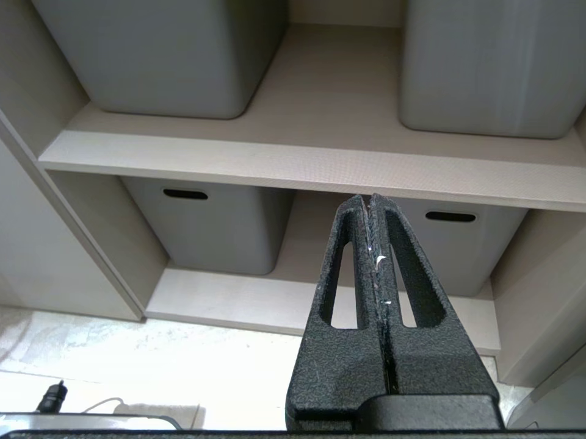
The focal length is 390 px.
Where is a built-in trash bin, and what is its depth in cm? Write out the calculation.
Position in the image: (169, 58)
Edges: (67, 59), (271, 59)
Apparent size = 271 - 67 = 204 px
True size ~ 28.0 cm
Distance = focal length * true size / apparent size = 390 * 28.0 / 204 = 53.5 cm
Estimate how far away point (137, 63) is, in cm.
49.8
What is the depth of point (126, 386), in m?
0.75
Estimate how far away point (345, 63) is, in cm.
67.0
